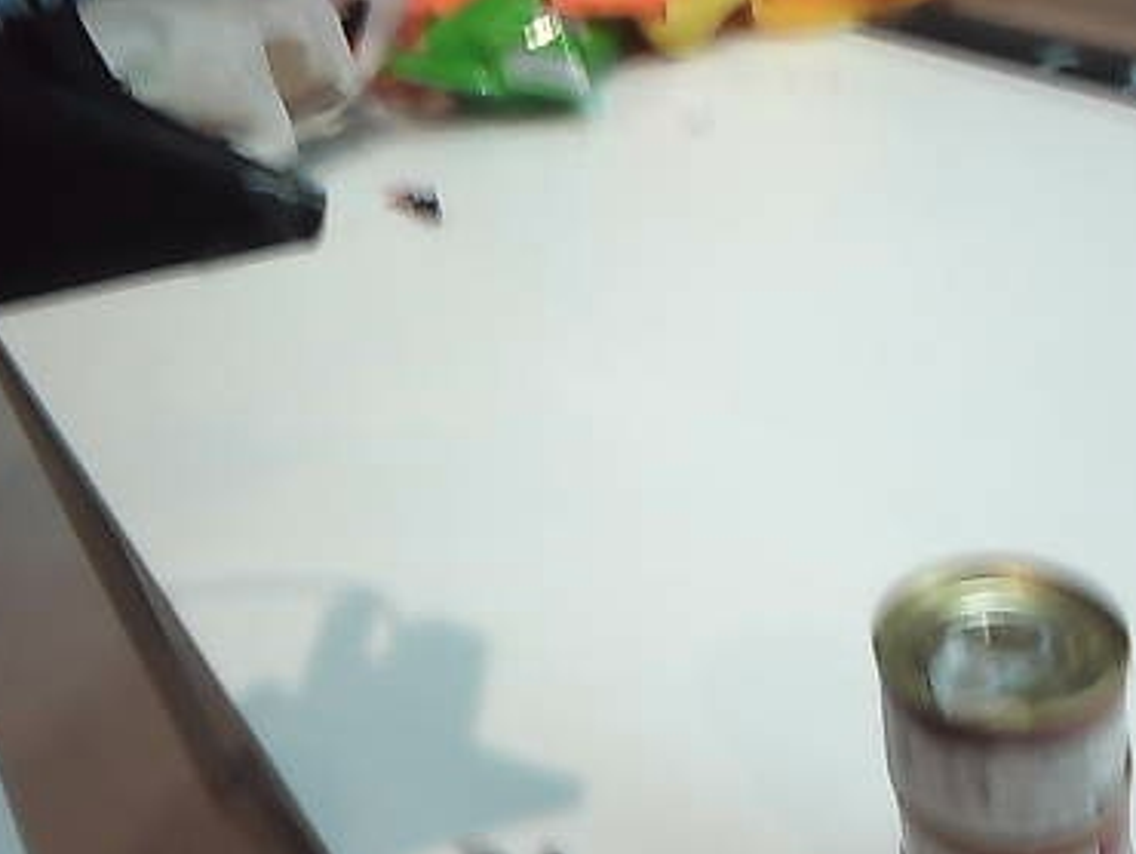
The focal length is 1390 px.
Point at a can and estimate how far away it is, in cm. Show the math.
Position in the image: (1002, 797)
Edge pixels: (893, 797), (1127, 794)
Size in the image = √((1127 − 893)² + (797 − 794)²) = 234 px
True size ≈ 5.0 cm
Distance from the camera = focal length × true size / size in the image = 1390 × 5.0 / 234 = 29.7 cm
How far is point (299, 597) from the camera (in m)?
0.530
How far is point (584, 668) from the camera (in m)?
0.471
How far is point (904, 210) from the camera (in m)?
0.715
